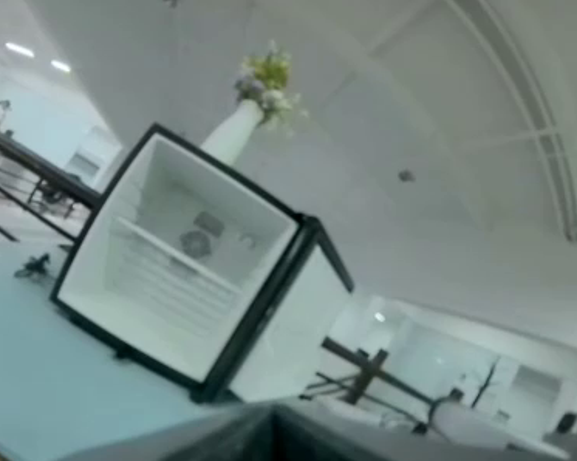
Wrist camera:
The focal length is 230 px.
Camera-to-surface at (93, 132) range? (in feet) No need to be exact.
Answer: ~12 feet
Going by depth from the camera, is the surface at (463, 172) the nearer one relative to the surface at (105, 406)? Answer yes or no.
Answer: no
How far from the camera would you say the surface at (471, 286) is? (in feet) No need to be exact.
Answer: ~10 feet
Need depth of the surface at (384, 88) from the camera. (in feet) No need to be exact.
Answer: ~8 feet
dist the surface at (384, 88) to the surface at (105, 406)? (in feet) No need to be exact.
Answer: ~10 feet
Quick one: depth of the surface at (463, 266)? (in feet) No need to be exact.
Answer: ~10 feet
